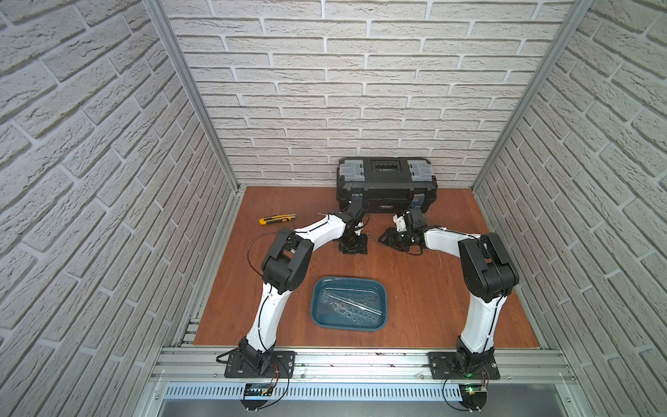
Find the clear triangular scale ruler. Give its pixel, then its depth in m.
(354, 312), 0.854 m
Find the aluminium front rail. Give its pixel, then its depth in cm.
(311, 366), 76.2 cm
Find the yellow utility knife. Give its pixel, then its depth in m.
(276, 218), 1.103 m
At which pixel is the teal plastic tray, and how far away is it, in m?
(338, 302), 0.873 m
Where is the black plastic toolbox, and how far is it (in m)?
(403, 185), 1.007 m
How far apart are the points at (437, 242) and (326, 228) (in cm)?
31.2
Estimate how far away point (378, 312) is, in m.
0.849
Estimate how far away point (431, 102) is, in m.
0.944
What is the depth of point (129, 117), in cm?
63.2
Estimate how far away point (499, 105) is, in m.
0.952
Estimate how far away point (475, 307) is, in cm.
59.2
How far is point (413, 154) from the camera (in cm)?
113.2
